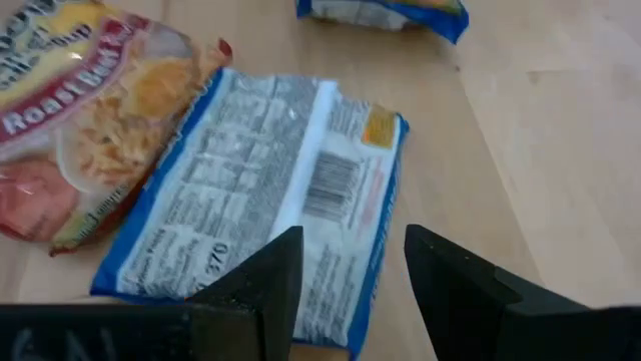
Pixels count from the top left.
(1) For point (212,17) and point (16,250), whose distance to the camera is larger?
Solution: point (212,17)
(2) What's the z-distance of point (627,236) from the camera in millimeters?
Solution: 160 mm
(3) How far from the camera would you say point (100,110) is in millimeters?
Solution: 145 mm
(4) What's the z-distance of point (83,137) from the camera in millimeters?
Solution: 139 mm
(5) Need to know the nearer one: point (446,67) or point (442,285).
Solution: point (442,285)
(6) Report the point-to-point distance between point (100,110) and point (16,250). (in millimeters)
Solution: 74 mm
